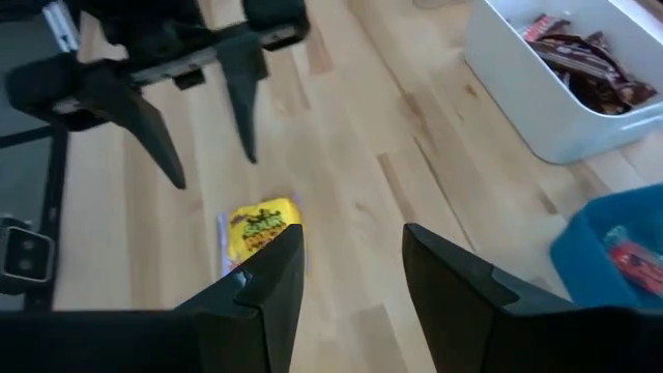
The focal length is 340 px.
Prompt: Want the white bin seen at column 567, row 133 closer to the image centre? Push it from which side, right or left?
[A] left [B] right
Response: [B] right

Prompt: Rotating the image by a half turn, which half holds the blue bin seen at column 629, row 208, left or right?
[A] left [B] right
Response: [A] left

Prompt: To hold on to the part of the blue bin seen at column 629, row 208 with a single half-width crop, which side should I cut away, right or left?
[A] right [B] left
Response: [B] left

